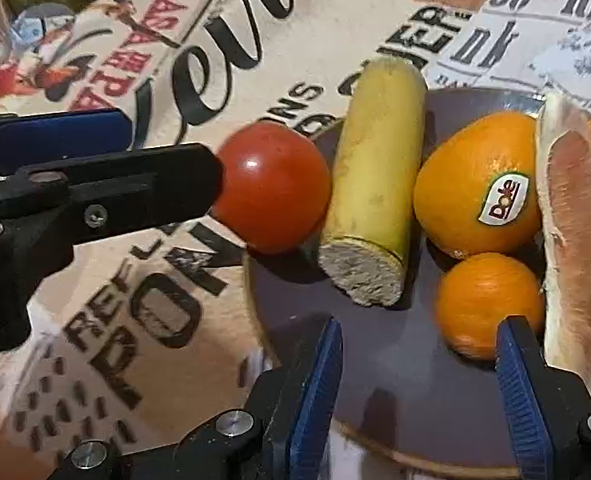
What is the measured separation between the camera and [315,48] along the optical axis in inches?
13.04

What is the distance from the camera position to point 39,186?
3.44 inches

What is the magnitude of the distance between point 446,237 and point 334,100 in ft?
0.481

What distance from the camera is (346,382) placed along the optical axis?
0.169 m

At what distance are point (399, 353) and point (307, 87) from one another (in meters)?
0.190

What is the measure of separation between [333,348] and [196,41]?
0.281 m

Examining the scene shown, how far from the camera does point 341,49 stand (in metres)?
0.324

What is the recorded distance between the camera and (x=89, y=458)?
7.4cm

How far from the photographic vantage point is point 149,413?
0.196 metres

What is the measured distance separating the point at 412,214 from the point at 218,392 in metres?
0.106

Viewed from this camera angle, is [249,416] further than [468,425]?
No

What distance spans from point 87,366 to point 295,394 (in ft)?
0.553

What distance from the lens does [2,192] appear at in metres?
0.082

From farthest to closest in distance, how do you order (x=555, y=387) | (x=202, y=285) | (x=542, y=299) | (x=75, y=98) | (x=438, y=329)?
(x=75, y=98) → (x=202, y=285) → (x=438, y=329) → (x=542, y=299) → (x=555, y=387)

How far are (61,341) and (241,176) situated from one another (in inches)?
5.49

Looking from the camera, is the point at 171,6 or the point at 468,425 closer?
the point at 468,425

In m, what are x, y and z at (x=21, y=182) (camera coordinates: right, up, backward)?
(-0.056, 0.010, -0.088)

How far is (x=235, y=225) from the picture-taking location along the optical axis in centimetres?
18.3

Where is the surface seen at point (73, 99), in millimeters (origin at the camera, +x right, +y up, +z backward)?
(-175, 101, -341)

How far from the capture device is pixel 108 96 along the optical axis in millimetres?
343

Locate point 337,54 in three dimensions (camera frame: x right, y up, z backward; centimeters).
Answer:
(2.5, 12.6, -32.1)

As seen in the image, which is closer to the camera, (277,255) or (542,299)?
(542,299)

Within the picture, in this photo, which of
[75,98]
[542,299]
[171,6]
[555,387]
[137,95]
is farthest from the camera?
[171,6]
